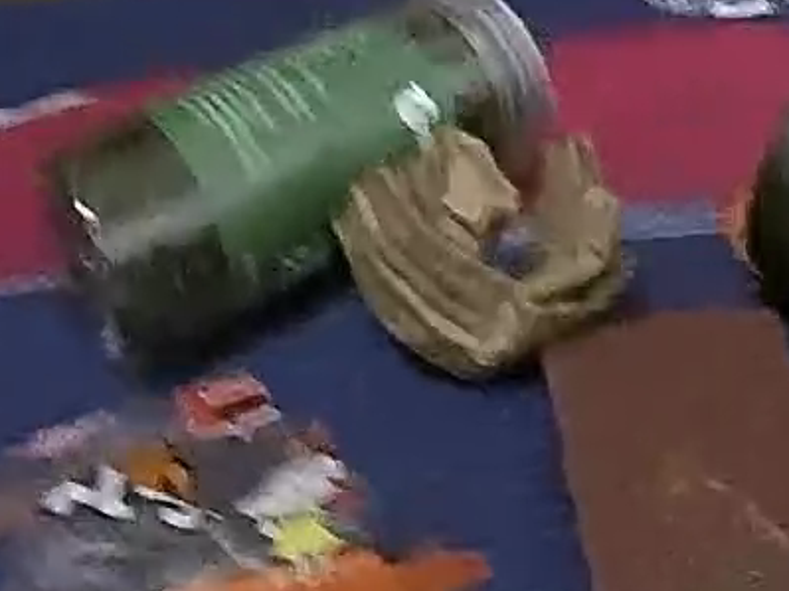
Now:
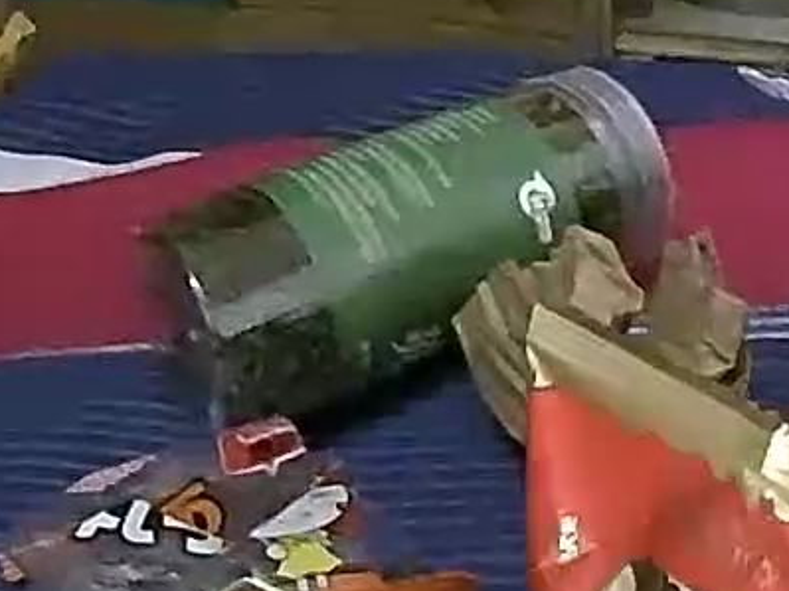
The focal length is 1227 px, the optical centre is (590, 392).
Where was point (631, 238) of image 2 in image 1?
[511, 143]
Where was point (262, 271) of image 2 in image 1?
[148, 195]
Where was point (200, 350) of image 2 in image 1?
[95, 278]
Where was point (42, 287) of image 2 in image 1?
out of view
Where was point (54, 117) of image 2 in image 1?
out of view
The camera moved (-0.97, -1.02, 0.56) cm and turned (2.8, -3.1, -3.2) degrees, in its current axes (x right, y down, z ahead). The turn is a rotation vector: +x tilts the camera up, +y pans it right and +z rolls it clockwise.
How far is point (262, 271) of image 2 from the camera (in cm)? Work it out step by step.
Match in image 1: (148, 195)
Lens distortion: too large to triangulate
Depth by eye ≈ 26.1 cm
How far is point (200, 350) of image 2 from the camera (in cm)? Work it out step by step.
Match in image 1: (95, 278)
Lens distortion: too large to triangulate
Depth by eye ≈ 26.3 cm
